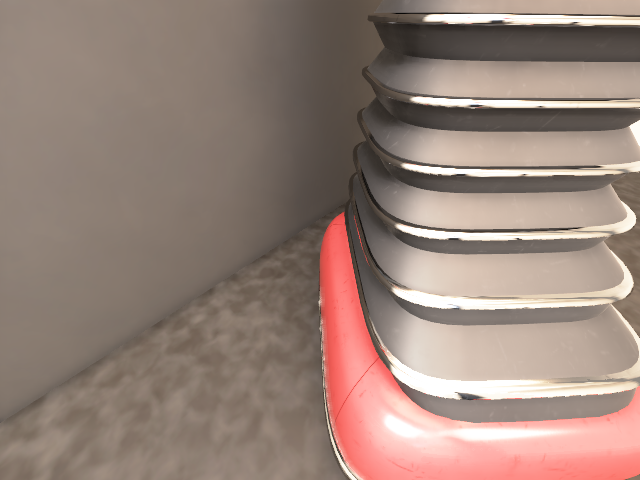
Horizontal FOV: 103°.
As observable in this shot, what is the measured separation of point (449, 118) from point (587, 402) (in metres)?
0.35

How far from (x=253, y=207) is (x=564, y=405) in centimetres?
67.0

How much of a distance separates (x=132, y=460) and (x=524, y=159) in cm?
73.0

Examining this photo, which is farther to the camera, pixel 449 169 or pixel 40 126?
pixel 40 126

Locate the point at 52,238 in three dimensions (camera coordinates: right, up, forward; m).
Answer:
(-0.429, 0.002, 0.411)

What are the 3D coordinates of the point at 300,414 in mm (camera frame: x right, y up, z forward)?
(-37, -334, 490)

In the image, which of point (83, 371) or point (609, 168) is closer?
point (609, 168)

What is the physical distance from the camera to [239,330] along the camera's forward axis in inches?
24.42

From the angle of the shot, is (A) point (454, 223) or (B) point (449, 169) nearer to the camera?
(B) point (449, 169)

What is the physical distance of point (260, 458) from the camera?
1.447ft

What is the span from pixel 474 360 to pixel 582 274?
171mm

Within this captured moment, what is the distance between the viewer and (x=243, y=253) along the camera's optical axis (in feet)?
2.46

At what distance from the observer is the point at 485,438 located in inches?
10.96

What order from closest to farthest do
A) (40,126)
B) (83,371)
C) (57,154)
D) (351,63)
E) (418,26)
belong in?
(418,26) < (40,126) < (57,154) < (83,371) < (351,63)

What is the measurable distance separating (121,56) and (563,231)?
2.068 feet

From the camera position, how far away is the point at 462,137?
10.98 inches

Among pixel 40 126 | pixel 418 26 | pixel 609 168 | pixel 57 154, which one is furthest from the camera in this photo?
pixel 57 154

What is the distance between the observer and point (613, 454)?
28.1 cm

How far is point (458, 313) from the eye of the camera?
301 millimetres

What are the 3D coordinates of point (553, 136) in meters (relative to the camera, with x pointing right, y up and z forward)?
(0.256, 0.114, 0.281)

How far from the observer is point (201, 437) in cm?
46.2

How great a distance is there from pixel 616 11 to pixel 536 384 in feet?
1.19

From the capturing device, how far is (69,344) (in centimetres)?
50.4
